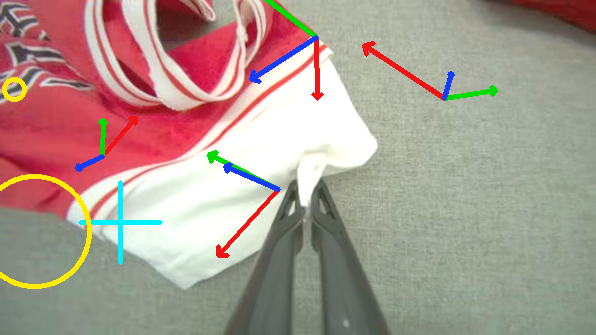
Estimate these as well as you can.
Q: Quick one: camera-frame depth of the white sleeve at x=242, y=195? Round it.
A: 11 centimeters
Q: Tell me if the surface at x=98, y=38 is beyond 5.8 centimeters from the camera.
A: yes
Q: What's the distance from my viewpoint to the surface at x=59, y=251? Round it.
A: 12 centimeters
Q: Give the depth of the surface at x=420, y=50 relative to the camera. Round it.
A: 15 centimeters
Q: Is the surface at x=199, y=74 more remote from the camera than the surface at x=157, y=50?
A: yes
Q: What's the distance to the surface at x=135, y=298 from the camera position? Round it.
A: 11 centimeters
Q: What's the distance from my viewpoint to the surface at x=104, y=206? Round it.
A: 10 centimeters
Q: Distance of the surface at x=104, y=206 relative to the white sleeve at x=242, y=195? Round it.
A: 6 centimeters
